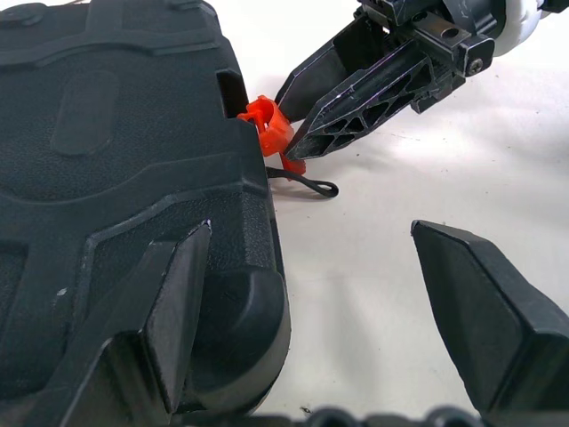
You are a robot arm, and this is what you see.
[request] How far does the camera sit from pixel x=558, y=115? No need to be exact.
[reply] 223 mm
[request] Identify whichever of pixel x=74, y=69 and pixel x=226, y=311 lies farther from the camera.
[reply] pixel x=74, y=69
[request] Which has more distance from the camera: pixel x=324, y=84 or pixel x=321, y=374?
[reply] pixel x=324, y=84
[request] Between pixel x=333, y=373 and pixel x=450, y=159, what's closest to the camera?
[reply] pixel x=333, y=373
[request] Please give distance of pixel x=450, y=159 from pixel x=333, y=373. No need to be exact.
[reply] 134 mm
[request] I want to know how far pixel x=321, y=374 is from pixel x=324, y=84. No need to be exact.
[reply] 142 mm
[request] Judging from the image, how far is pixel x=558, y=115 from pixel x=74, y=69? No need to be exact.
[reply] 281 mm
